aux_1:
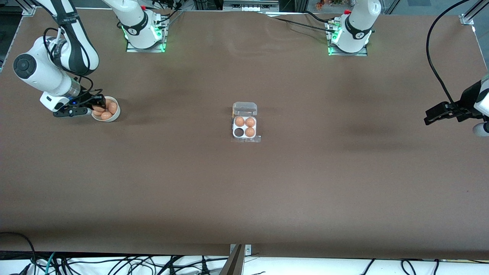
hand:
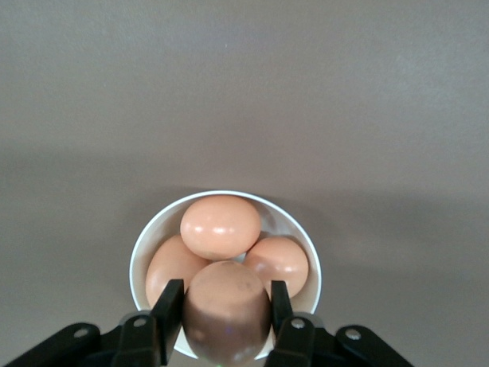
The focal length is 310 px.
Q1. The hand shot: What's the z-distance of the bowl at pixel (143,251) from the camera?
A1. 20.0 centimetres

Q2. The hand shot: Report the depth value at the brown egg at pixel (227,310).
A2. 13.6 centimetres

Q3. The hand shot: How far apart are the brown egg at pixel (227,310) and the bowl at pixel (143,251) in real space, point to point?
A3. 8.7 centimetres

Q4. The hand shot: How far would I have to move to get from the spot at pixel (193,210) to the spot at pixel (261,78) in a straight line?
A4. 9.8 centimetres

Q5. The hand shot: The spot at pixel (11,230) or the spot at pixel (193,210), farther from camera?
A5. the spot at pixel (11,230)

